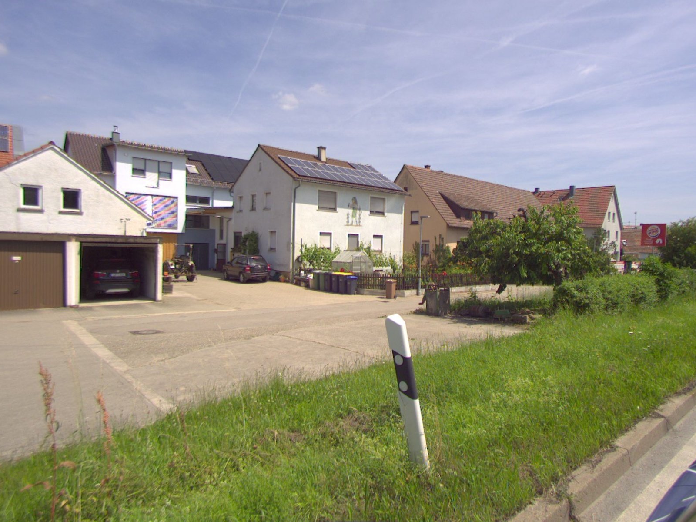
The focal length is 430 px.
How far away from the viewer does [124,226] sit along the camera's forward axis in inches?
855

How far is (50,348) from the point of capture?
9275 mm

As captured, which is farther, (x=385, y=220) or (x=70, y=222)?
(x=385, y=220)

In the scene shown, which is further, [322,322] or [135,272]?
[135,272]

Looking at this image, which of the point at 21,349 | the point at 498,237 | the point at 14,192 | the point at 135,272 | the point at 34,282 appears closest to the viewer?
the point at 21,349

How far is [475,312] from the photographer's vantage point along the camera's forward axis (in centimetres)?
1477

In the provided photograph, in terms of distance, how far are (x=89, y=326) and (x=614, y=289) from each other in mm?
15343

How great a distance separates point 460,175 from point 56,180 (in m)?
38.2

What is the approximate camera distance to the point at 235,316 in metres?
14.7

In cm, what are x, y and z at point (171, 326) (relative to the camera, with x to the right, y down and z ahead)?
(-506, 181, 1249)

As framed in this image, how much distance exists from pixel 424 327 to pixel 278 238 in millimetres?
18525

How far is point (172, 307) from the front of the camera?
16217 mm

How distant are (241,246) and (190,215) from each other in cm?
648

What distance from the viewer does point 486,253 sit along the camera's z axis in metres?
15.3

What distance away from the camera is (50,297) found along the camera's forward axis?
1502cm

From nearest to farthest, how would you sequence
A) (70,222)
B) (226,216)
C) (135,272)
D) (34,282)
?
(34,282) → (135,272) → (70,222) → (226,216)

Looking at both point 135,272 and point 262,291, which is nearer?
point 135,272

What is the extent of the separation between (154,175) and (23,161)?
14.9m

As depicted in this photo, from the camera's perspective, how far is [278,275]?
2874 cm

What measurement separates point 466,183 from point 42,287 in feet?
133

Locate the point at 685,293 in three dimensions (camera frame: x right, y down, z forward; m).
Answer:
(14.72, 1.39, 18.67)

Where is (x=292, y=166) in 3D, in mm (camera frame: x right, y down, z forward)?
(-3674, -6130, 28990)

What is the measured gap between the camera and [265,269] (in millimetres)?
27557
